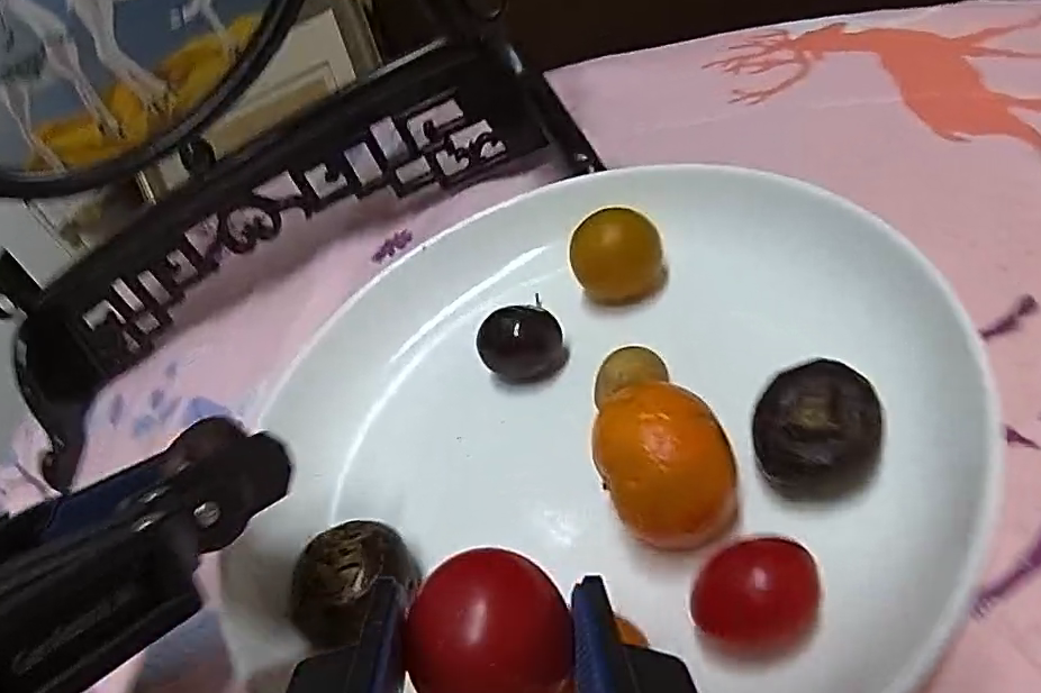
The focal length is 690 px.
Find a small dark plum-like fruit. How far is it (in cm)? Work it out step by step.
Pixel: (522, 340)
Edges: (480, 358), (562, 331)
Apparent span = √((562 - 480)² + (358 - 331)²) = 86 px
Actual span ≈ 3.2 cm
Depth = focal length × actual span / apparent span = 690 × 3.2 / 86 = 25.7 cm
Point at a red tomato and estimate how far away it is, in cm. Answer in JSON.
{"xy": [488, 636], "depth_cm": 11.0}
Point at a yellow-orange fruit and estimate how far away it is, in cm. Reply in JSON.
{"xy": [617, 254], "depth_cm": 24.8}
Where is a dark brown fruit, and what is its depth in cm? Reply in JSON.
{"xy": [816, 428], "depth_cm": 17.4}
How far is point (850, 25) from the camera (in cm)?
34.8
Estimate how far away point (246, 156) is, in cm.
34.7
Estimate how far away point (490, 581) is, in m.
0.115
